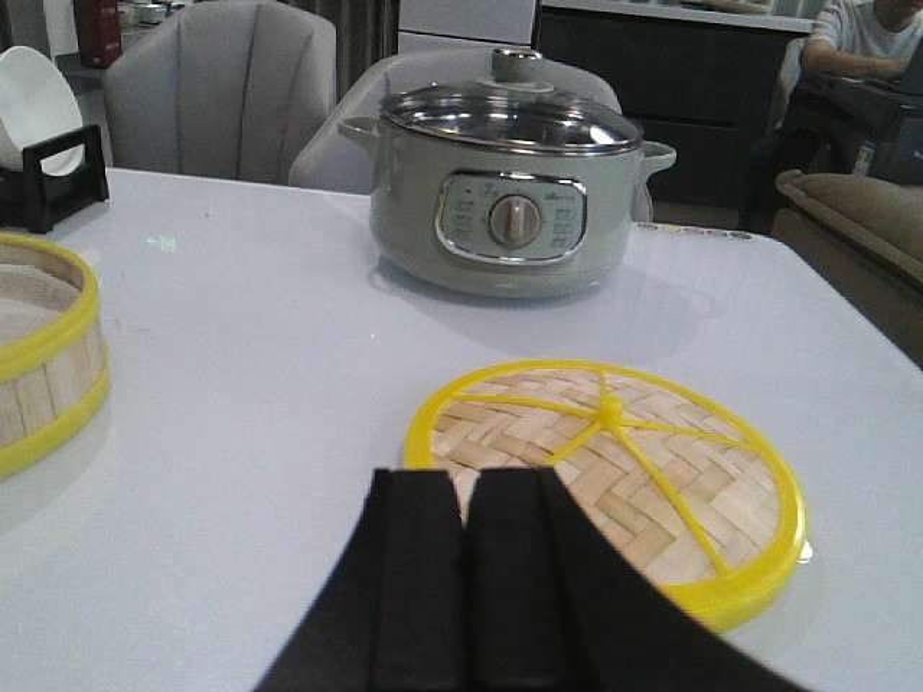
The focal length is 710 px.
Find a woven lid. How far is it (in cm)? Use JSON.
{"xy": [678, 482], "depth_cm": 36.5}
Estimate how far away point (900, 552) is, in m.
0.383
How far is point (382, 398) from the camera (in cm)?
46.9
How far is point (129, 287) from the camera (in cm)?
58.5
